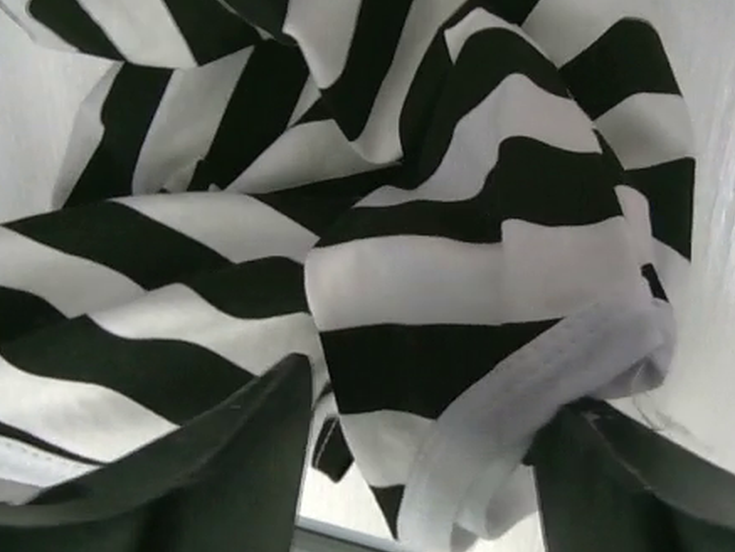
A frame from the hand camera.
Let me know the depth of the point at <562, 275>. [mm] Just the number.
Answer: 122
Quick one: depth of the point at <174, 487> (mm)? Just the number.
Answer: 79
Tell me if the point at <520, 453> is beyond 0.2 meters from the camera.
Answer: no
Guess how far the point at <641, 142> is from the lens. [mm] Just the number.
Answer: 160
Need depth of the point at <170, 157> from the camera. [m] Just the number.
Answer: 0.214
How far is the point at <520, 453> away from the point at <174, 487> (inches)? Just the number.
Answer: 2.7
